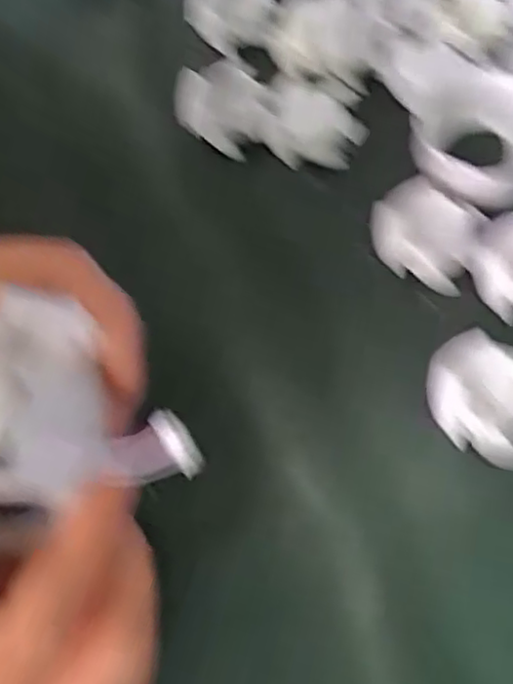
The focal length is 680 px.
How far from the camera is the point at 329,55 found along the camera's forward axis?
300 mm

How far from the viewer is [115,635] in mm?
176

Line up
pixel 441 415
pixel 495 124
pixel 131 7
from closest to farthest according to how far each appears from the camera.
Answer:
pixel 441 415 < pixel 495 124 < pixel 131 7

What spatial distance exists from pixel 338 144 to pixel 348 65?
3.7cm

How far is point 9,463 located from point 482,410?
0.16 metres

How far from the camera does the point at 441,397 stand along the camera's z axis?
25.4 cm

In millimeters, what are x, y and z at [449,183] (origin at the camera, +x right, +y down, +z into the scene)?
(80, -66, 274)

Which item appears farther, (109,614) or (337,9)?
(337,9)

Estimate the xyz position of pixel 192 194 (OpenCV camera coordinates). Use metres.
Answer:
(-0.030, -0.072, 0.328)

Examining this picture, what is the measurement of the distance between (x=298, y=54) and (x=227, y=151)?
0.06m

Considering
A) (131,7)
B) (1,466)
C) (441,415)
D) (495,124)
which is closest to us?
(1,466)

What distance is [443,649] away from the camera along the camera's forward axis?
27.3 centimetres

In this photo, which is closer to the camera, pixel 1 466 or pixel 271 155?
pixel 1 466

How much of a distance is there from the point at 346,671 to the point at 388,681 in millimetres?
18

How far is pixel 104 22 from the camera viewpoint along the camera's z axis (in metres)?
0.34

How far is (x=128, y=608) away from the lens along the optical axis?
0.18 meters

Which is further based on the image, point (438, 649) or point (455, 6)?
point (455, 6)

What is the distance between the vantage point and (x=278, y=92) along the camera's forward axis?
298 mm

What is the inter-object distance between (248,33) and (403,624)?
27.0cm

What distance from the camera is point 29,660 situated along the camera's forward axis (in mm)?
165

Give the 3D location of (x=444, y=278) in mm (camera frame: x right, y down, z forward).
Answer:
(76, -26, 271)

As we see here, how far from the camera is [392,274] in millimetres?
279

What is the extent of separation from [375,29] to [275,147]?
0.08 m
